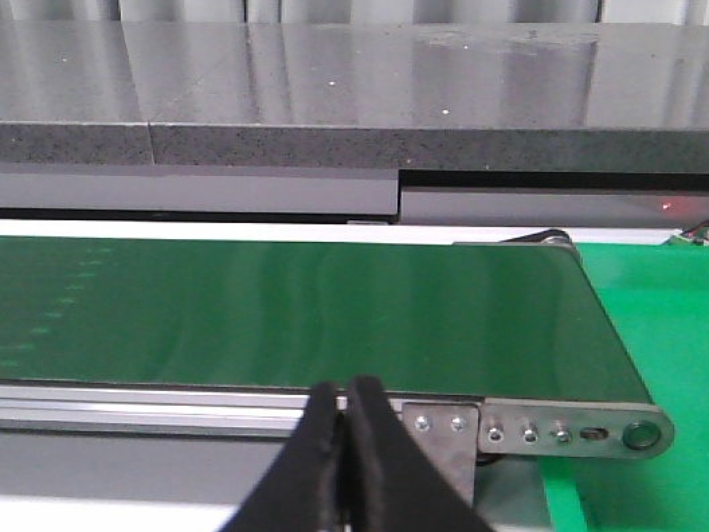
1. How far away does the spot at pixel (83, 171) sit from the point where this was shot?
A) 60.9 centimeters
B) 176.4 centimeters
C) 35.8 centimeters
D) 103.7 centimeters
A
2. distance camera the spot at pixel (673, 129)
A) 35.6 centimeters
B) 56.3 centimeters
B
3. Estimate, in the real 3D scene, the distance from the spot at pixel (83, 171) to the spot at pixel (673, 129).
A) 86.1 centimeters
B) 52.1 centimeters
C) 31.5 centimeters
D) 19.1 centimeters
B
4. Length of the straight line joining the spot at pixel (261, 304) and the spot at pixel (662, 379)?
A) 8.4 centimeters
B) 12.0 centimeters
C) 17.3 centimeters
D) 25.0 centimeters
D
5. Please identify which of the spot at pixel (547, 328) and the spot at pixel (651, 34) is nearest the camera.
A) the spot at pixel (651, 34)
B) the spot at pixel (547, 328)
B
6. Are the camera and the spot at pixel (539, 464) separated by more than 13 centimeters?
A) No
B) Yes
B
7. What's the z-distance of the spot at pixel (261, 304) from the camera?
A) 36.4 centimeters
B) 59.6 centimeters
A
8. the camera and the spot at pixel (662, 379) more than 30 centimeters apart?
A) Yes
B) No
A
